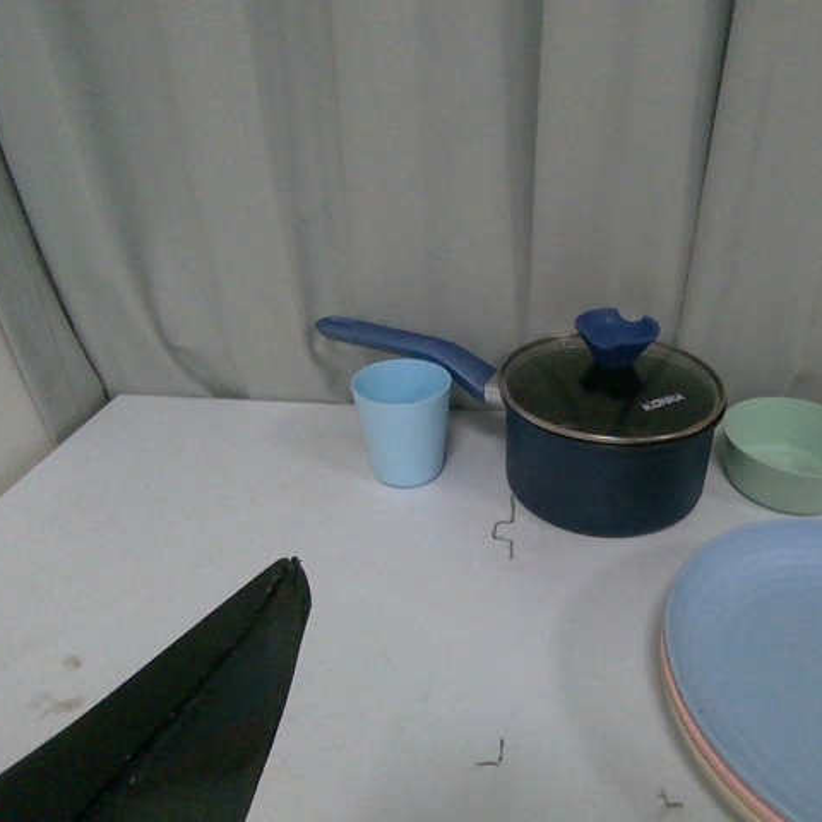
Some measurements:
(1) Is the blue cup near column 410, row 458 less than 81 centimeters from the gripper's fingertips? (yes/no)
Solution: Yes.
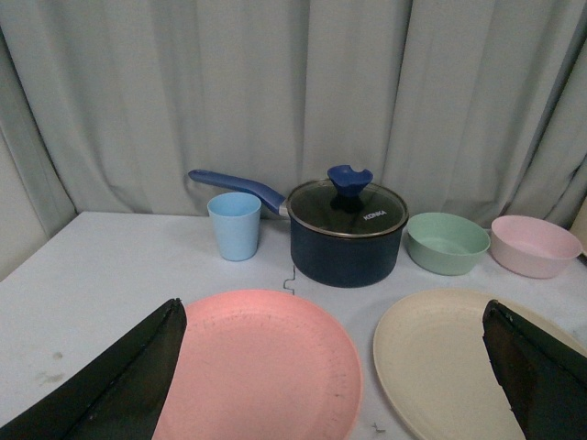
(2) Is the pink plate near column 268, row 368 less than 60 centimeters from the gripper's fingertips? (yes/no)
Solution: Yes.
